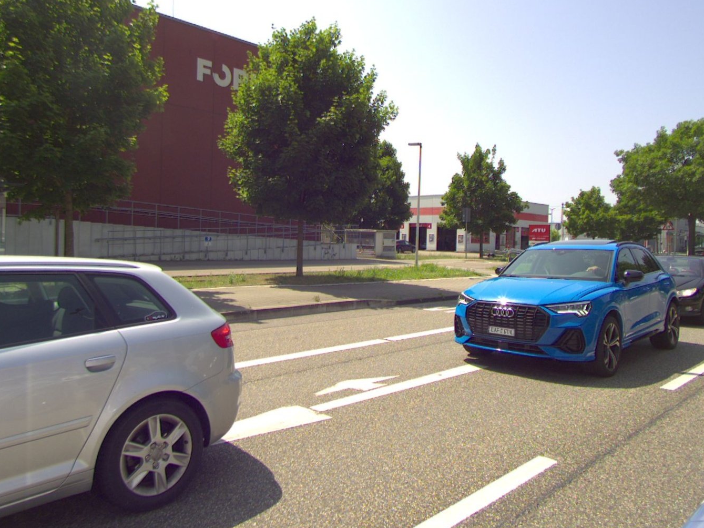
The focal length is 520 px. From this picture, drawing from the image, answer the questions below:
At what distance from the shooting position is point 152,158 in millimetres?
25389

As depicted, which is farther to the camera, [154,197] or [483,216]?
[483,216]

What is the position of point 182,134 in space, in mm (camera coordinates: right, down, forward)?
(-8894, -6545, 26480)

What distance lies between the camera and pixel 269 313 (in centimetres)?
1090

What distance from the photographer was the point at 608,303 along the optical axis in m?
6.43

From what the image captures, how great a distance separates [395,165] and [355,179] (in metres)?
26.8

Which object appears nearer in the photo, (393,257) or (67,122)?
(67,122)

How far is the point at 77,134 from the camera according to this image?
12.0 metres

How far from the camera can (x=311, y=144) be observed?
14.9 m

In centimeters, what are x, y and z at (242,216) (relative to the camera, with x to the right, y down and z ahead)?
(-630, -259, 2951)

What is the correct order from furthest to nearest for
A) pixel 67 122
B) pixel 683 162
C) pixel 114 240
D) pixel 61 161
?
pixel 683 162, pixel 114 240, pixel 67 122, pixel 61 161

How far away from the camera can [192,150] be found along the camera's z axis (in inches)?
1062

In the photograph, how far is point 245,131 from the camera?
15.9 metres

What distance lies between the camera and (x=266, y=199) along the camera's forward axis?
1667 centimetres

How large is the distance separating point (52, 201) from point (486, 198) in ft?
107

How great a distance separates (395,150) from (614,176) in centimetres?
1745

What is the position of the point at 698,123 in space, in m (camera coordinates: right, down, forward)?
(23.37, -9.21, 37.57)

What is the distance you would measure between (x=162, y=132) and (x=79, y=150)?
15.2 meters

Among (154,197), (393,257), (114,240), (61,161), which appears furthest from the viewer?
(393,257)

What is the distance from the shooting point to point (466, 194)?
40234mm

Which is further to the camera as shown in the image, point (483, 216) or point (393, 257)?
point (483, 216)

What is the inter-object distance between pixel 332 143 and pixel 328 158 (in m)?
2.44

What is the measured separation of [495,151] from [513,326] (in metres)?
35.7
